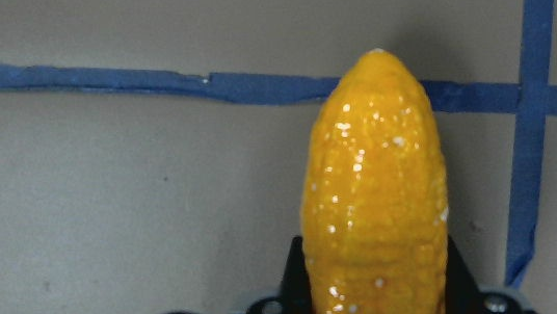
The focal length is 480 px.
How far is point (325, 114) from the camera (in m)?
0.135
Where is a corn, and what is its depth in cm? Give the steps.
Position in the image: (375, 193)
Edge pixels: (302, 194), (446, 194)
Apparent size = 446 − 302 = 144 px
Physical size ≈ 3.9 cm
Depth = focal length × physical size ÷ apparent size = 480 × 3.9 ÷ 144 = 13.0 cm
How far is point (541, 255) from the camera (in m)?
0.161
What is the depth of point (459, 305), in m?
0.119
